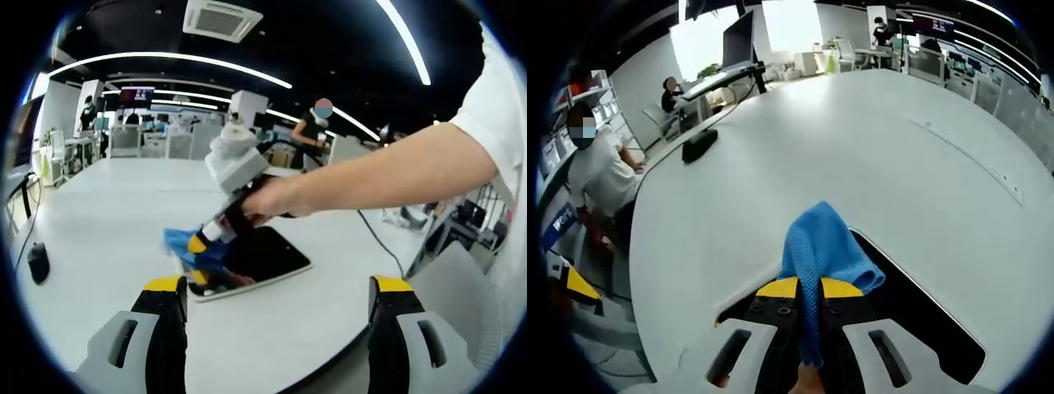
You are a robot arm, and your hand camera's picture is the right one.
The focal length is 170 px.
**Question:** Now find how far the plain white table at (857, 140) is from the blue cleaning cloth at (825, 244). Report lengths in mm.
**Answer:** about 184 millimeters

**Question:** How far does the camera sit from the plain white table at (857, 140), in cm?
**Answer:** about 24.2 centimeters

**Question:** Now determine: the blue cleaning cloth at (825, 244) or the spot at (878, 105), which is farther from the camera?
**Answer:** the spot at (878, 105)

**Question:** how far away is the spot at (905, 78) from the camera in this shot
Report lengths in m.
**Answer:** about 0.535 meters

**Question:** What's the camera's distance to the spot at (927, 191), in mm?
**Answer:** about 167 millimeters

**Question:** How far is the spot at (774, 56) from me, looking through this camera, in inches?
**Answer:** about 128.6 inches

